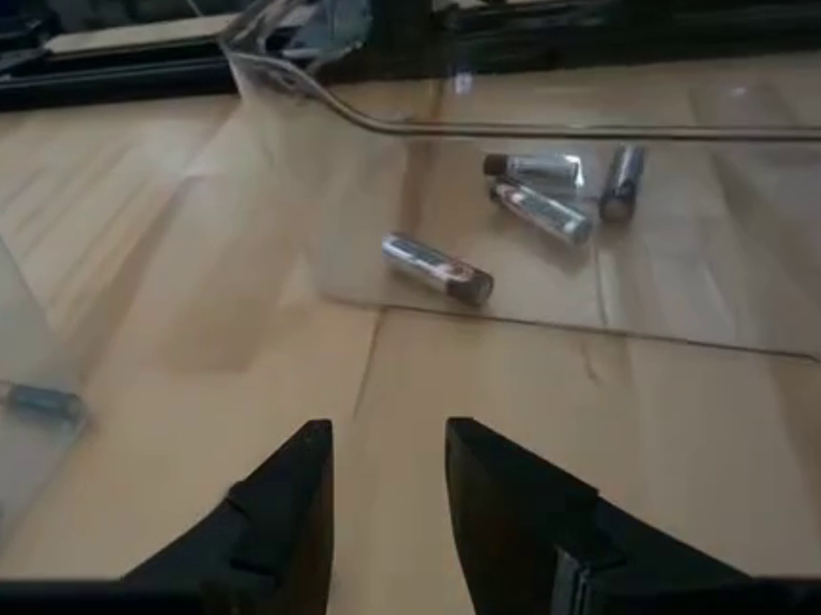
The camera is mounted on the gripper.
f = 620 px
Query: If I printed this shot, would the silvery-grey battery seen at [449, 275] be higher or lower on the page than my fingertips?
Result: higher
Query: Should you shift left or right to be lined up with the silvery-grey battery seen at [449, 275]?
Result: right
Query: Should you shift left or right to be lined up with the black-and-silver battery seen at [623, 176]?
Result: right
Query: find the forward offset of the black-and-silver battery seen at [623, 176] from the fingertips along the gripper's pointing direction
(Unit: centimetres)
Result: 20.4 centimeters
